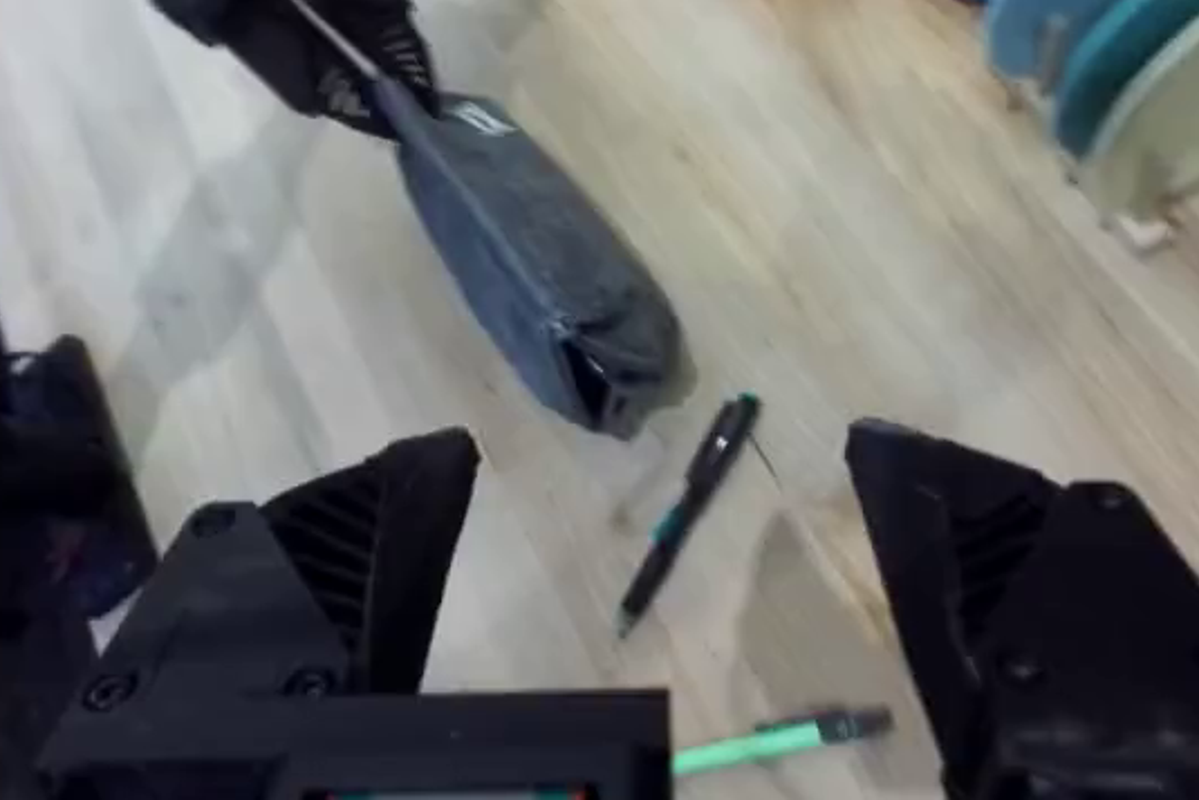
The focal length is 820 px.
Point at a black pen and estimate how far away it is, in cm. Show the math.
Position in the image: (689, 507)
Edge pixels: (617, 621), (753, 394)
Apparent span = √((753 − 617)² + (621 − 394)²) = 265 px
Physical span ≈ 13.7 cm
Distance = focal length × physical span / apparent span = 820 × 13.7 / 265 = 42.4 cm
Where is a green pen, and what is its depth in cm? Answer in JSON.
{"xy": [783, 736], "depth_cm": 38.4}
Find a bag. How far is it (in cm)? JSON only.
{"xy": [527, 276], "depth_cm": 38.8}
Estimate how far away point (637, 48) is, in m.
0.490
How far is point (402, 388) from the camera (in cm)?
50.3
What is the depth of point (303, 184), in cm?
56.0
